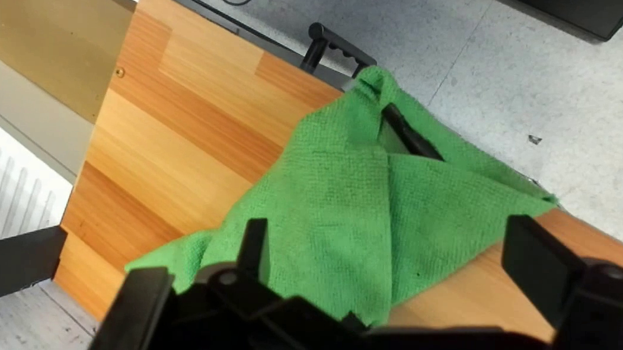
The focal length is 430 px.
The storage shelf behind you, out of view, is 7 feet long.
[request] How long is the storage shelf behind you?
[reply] 7 feet
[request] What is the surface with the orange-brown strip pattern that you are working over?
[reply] A wooden tabletop
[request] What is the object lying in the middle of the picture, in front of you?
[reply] It is a rumpled green cloth.
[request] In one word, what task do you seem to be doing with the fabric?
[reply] Folding
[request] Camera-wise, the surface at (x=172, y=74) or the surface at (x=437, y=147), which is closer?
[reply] the surface at (x=437, y=147)
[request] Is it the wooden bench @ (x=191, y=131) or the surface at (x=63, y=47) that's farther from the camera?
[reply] the surface at (x=63, y=47)
